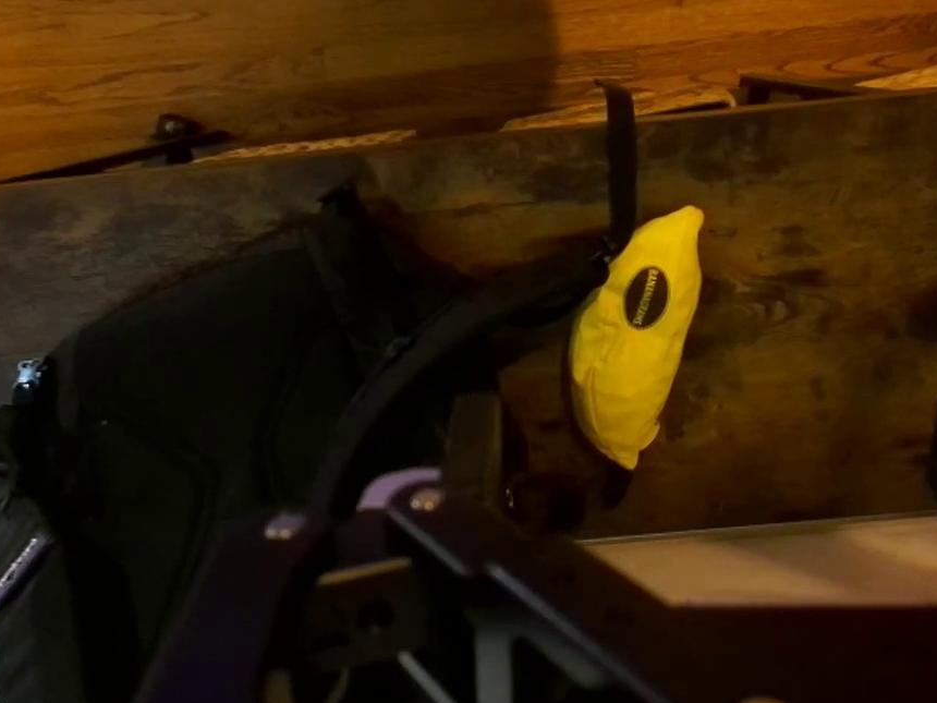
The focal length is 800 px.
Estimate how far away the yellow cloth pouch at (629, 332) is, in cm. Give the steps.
Real size: about 18.3 cm
Opposite edges: (596, 445), (665, 216)
Size in pixels = sqrt((665 - 596)^2 + (445 - 216)^2) = 239 px
Depth = focal length * real size / size in pixels = 800 * 18.3 / 239 = 61.3 cm
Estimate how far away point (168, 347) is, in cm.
57.0
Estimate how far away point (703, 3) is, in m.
1.28
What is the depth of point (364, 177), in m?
0.60
